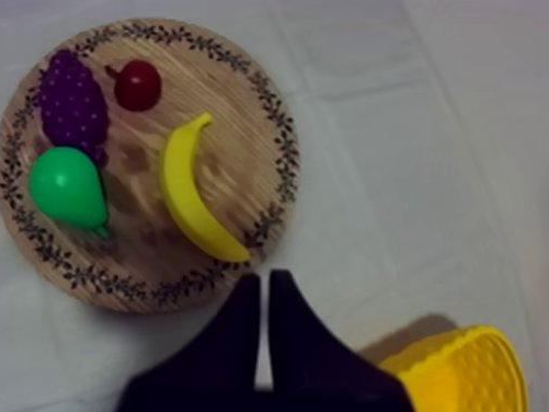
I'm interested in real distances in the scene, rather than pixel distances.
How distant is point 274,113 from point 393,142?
0.149 metres

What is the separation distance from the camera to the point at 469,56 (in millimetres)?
502

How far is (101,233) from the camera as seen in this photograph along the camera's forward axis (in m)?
0.362

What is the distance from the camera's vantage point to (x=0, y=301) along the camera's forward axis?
32.6cm

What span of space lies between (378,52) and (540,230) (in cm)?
31.2

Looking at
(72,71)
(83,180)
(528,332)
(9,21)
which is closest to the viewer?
(83,180)

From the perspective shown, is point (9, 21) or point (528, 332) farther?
point (528, 332)

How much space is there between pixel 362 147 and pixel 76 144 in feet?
0.982

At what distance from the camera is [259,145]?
0.424 metres

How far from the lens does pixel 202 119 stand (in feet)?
1.317

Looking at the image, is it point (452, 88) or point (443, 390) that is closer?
point (443, 390)

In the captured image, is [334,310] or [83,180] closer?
[83,180]

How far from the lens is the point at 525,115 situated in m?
0.463

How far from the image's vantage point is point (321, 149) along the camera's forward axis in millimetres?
452

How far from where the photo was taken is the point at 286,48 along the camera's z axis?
0.466 meters

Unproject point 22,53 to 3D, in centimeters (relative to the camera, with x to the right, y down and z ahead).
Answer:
(-26.9, -16.3, 37.6)

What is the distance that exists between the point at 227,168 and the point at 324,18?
23.9cm

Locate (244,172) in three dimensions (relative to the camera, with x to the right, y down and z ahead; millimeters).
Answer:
(-29, -33, 415)

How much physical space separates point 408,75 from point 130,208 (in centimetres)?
37.4

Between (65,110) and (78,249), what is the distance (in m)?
0.124

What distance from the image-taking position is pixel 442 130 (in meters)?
0.509

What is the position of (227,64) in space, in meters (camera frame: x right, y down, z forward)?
(-0.050, -0.150, 0.432)

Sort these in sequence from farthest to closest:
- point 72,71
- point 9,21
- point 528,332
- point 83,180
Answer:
1. point 528,332
2. point 9,21
3. point 72,71
4. point 83,180
